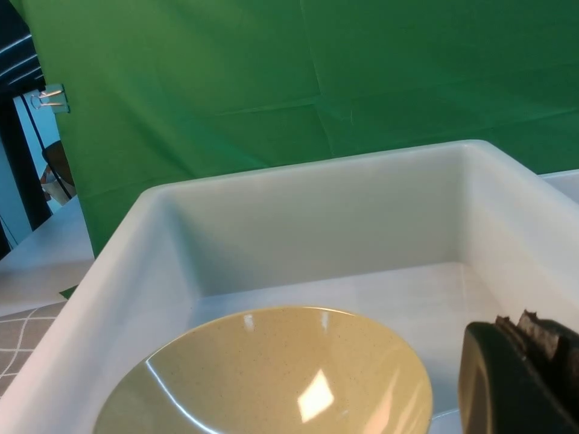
Q1. How far is the surface at column 412, row 149 from me, looking through this camera? Answer in millimetres.
A1. 648 millimeters

Q2. How much distance separates the camera from the surface at column 240, row 336? Answer in millimetres.
A2. 462 millimeters

Q3. Which has the lower depth value, the surface at column 15, row 392 or the surface at column 191, row 199?
A3. the surface at column 15, row 392

Q4. What's the camera's distance to the surface at column 538, row 123? Answer in millimetres.
A4. 656 millimeters

Q5. Checking: how far is the surface at column 522, row 147 from the surface at column 240, row 336? Answer in millimetres.
A5. 430 millimeters

Q6. Measure the surface at column 15, row 392 to the surface at column 191, row 199, straight line. Answer in millimetres.
A6. 361 millimeters

